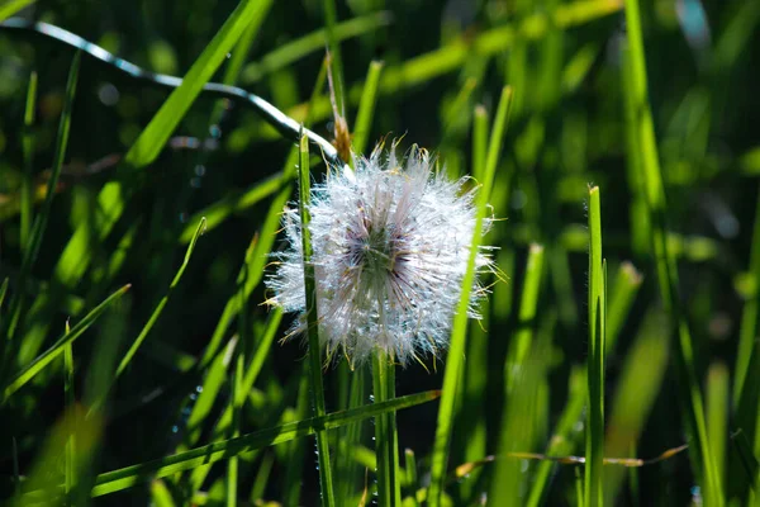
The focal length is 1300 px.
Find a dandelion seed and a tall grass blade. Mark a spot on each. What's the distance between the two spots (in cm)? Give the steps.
Dandelion seed: pixel (383, 257), depth ≈ 21.1 cm
Tall grass blade: pixel (247, 444), depth ≈ 19.8 cm
Difference across the image ≈ 3.5 cm
Depth difference = 21.1 − 19.8 = 1.3 cm
Total distance = √(difference across the image² + depth difference²) = √(3.5² + 1.3²) = 3.7 cm
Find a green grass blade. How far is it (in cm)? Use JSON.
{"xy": [313, 326], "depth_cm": 19.6}
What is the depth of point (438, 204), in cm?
21.7
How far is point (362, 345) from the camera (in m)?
0.21
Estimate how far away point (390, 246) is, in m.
0.21
